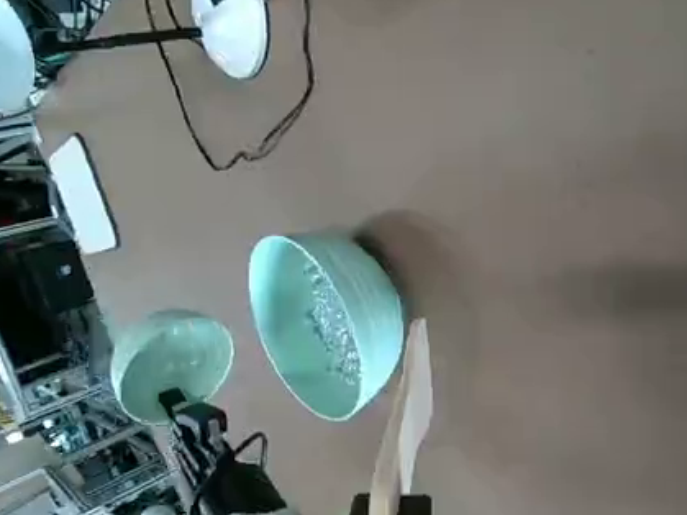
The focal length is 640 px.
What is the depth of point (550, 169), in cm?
47.4
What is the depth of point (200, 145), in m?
0.885
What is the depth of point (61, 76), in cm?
123.1
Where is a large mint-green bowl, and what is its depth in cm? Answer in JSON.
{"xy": [282, 294], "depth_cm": 71.0}
